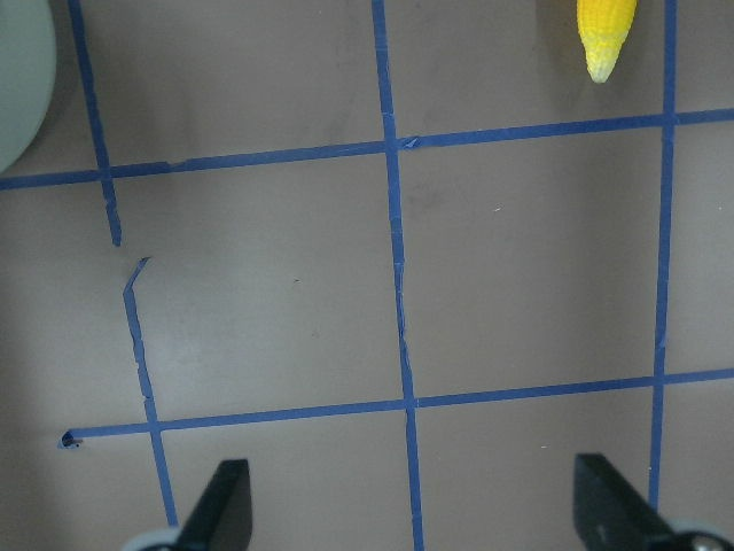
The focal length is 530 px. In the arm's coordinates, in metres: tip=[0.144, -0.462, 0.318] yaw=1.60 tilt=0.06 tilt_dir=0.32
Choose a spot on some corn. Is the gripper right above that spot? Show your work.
Corn: at (604, 20)
Where the gripper would land: (379, 284)
Gap right in the picture ≈ 0.172 m
Gap up in the picture ≈ 0.204 m
Picture right, in the arm's axes = (cos(yaw), sin(yaw)) = (cos(1.60), sin(1.60)) = (-0.029, 1.000)
Picture up, in the arm's axes = (-sin(yaw), cos(yaw)) = (-1.000, -0.029)
Move = gap right × picture right + gap up × picture up = 0.172 × (-0.029, 1.000) + 0.204 × (-1.000, -0.029) = (-0.209, 0.166) m
Target = tip + move = (0.144, -0.462) + (-0.209, 0.166) = (-0.065, -0.296) m
Distance to move = √((-0.209)² + 0.166²) = 0.267 m
Lined up (within 0.02 m)? 0.267 ≥ 0.02, so no
